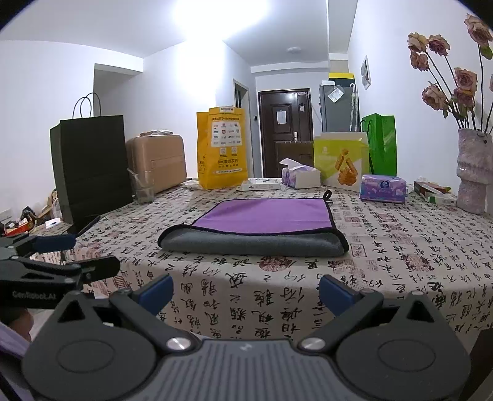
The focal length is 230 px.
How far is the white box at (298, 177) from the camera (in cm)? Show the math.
Actual size ~ 8.7 cm
Edge pixels: (294, 188), (303, 164)
Size in pixels = sqrt((303 - 294)**2 + (188 - 164)**2) = 26 px
Depth = focal length * actual size / size in pixels = 230 * 8.7 / 26 = 77.0 cm
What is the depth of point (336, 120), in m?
2.936
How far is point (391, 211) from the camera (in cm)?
48.0
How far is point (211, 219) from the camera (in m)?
0.486
